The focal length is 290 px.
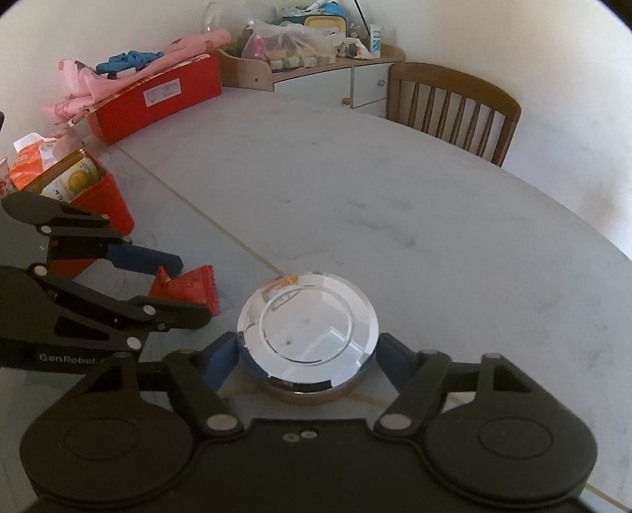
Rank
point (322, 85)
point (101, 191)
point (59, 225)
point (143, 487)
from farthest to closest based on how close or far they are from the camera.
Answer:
point (322, 85)
point (101, 191)
point (59, 225)
point (143, 487)

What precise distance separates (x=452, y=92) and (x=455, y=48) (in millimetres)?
168

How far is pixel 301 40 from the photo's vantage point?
0.55 metres

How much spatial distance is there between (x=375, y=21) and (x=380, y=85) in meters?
0.31

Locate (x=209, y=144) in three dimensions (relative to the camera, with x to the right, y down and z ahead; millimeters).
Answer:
(-142, -176, 369)

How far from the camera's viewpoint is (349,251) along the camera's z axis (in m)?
0.22

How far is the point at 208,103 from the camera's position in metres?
0.52

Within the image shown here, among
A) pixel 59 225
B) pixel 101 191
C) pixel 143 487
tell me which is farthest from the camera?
pixel 101 191

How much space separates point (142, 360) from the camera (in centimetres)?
16.5

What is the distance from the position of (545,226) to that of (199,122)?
1.748ft

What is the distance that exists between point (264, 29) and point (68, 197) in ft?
1.83

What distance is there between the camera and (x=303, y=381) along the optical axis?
13.3cm

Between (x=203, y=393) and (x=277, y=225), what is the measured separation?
190 mm

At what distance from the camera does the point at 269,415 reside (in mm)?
145

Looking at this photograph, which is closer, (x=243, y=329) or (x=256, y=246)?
(x=243, y=329)

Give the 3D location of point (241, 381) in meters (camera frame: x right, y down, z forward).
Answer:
(-0.040, 0.064, 0.158)

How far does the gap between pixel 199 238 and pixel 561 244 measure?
0.35 metres

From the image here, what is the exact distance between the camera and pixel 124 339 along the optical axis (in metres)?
0.11

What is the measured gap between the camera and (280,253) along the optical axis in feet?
0.73

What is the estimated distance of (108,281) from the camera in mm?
210

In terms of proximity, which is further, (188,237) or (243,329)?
(188,237)

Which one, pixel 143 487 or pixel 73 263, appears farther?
pixel 73 263

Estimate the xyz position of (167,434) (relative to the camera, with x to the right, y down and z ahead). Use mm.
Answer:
(-29, 34, 48)
